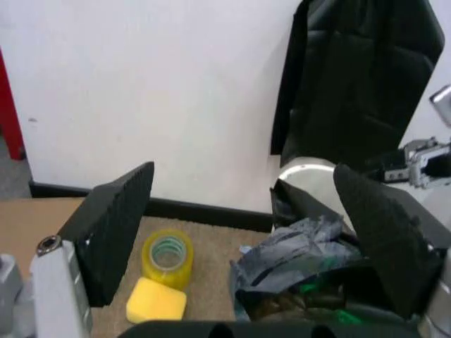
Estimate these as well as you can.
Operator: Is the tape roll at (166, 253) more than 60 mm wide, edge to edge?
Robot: yep
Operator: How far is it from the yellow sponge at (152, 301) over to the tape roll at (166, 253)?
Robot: roughly 122 mm
